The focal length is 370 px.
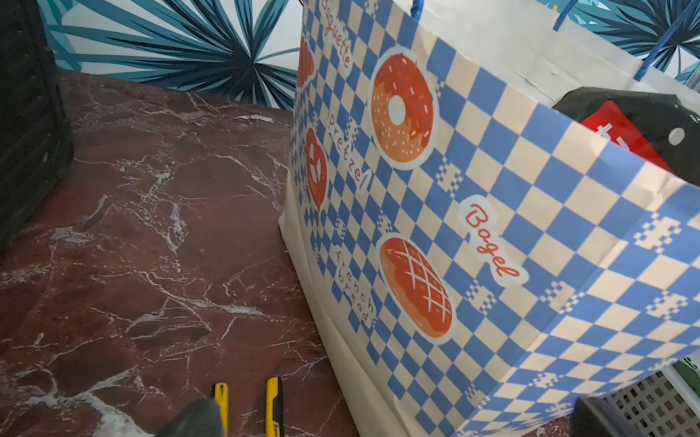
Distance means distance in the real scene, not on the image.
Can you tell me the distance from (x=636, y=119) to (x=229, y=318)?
1.113 ft

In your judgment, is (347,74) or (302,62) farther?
(302,62)

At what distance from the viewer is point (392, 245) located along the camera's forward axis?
0.629ft

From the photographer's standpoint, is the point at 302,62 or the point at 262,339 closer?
the point at 302,62

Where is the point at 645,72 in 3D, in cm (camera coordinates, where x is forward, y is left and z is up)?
(21.2, -19.0, 8.8)

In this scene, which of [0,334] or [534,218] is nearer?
[534,218]

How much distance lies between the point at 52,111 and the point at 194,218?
0.479ft

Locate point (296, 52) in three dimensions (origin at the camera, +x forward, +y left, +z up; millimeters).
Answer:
(599, 82, 251)

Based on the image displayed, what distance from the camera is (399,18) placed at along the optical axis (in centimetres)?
15.1

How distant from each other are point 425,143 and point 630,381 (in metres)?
0.15

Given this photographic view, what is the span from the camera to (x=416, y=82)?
151 mm

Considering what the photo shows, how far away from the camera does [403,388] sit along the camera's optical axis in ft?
0.70

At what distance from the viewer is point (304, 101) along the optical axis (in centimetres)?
26.1

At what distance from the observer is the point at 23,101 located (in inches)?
12.78

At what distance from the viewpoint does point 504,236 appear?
136mm

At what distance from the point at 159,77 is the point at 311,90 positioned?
46.5 cm

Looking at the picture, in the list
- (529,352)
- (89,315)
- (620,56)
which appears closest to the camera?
(529,352)

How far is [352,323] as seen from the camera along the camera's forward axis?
0.25 meters

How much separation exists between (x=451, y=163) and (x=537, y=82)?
0.20 meters

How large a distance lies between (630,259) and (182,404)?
0.30 metres

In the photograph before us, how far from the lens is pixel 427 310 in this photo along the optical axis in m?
0.18

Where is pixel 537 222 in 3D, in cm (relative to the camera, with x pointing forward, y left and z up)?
(12.4, -6.7, -0.1)

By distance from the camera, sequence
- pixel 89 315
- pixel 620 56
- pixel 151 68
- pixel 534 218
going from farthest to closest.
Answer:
pixel 151 68
pixel 89 315
pixel 620 56
pixel 534 218
